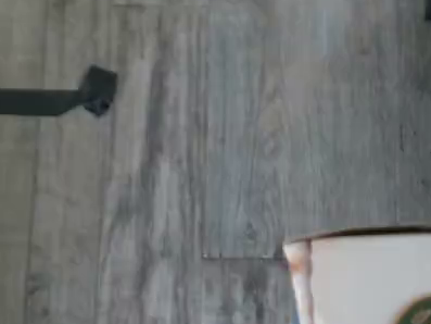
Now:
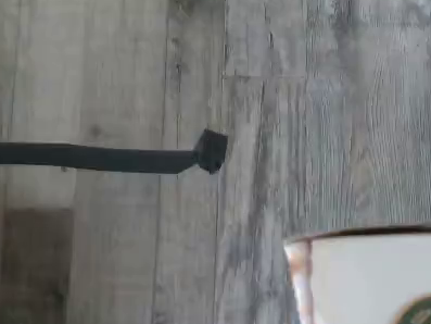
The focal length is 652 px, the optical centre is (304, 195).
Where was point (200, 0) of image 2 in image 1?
out of view
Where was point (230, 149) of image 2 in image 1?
[120, 88]
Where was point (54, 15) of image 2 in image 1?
out of view
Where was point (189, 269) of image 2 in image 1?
[70, 225]
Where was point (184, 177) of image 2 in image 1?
[66, 121]
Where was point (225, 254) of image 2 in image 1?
[112, 209]
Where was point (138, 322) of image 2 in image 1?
[10, 286]
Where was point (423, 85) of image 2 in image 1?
[344, 16]
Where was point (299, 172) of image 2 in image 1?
[199, 115]
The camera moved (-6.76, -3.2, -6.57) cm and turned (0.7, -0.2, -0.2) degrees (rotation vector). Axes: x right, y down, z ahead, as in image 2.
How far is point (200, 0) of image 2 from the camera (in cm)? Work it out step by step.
In image 1: out of view, so can't triangulate
Depth ≈ 54.7 cm
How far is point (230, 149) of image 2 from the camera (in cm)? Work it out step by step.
In image 1: (120, 88)
Lens distortion: small
With the camera's turn undone = (120, 88) rotated by (-0.7, 0.2, 0.2) degrees = (123, 96)
Parallax in x = 123 − 230 = -107 px
Pixels from centre = 123 − 304 = -181 px
Depth = (focal length × move right − pixels from centre × move ahead) / parallax = (652 × (-6.76) − (-181) × (-6.57)) / (-107) = (-4407.52 − 1189.17) / (-107) = -5596.69 / (-107) = 52.3 cm
